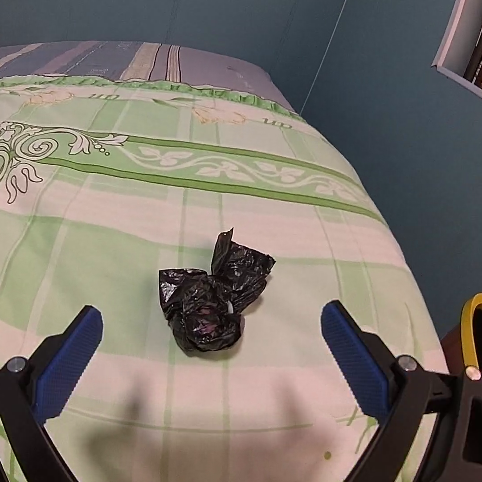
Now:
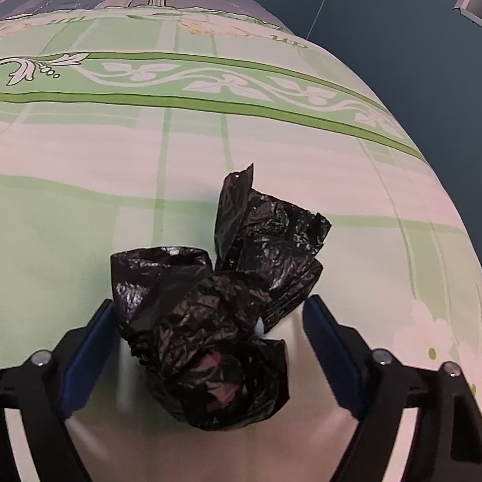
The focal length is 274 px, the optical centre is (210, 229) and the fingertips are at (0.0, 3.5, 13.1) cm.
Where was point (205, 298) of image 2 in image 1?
[203, 285]
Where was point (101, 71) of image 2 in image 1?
[139, 154]
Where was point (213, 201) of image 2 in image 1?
[211, 248]
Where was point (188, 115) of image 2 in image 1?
[198, 193]
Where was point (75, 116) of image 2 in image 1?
[126, 189]
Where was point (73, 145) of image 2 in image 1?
[128, 209]
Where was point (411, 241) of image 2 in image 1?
[342, 274]
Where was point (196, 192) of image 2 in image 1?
[202, 242]
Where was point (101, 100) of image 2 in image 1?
[142, 178]
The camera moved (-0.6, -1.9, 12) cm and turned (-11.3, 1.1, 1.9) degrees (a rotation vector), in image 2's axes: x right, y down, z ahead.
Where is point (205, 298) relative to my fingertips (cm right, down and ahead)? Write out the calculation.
Match in image 1: (203, 285)
Lens distortion: small
Corrected for the turn = (203, 285) rotated by (11.3, -1.1, -1.9) degrees = (199, 231)
Shift in y = 231 - 298 = -67 px
Pixels from centre = 231 - 229 = 2 px
Depth = (focal length * move down - pixels from centre * move ahead) / shift = (274 * (-1.9) - 2 * 12) / (-67) = (-520.6 - 24) / (-67) = -544.6 / (-67) = 8.1 cm
Right of the camera = (x - centre x) * depth / focal length = (205 - 210) * 8.1 / 274 = -0.1 cm
Down from the camera = (y - centre y) * depth / focal length = (298 - 229) * 8.1 / 274 = 2.0 cm
From the fingertips = (right, down, depth) - fingertips = (-0.1, 2.0, 8.1) - (0.0, 3.5, 13.1) = (-0.1, -1.5, -5.0) cm
Is that point where the fingertips would close? no
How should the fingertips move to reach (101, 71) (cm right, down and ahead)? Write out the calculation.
Match in image 1: (139, 154)
Lens distortion: too large to triangulate
Depth: about 21.3 cm
Right of the camera: about -10.3 cm
Down from the camera: about -14.9 cm
From the fingertips = (right, down, depth) - fingertips = (-10.3, -14.9, 21.3) - (0.0, 3.5, 13.1) = (-10.3, -18.4, 8.2) cm
Is that point where the fingertips would close? no
